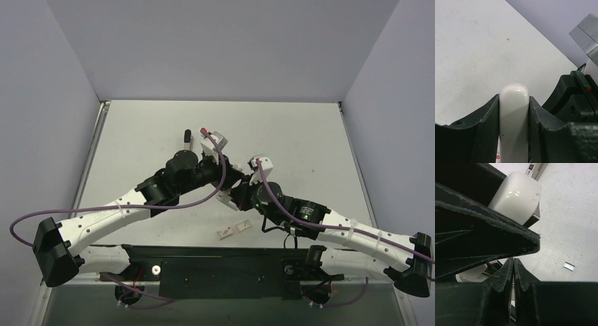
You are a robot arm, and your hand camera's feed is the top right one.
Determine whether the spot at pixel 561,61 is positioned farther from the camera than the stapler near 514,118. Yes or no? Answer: yes
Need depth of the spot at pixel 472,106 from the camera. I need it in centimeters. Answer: roughly 39.0 cm
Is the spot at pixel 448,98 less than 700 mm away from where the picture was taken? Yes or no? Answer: yes
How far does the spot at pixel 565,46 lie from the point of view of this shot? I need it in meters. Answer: roughly 0.664 m
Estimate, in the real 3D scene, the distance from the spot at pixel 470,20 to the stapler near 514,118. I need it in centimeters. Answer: roughly 51.8 cm
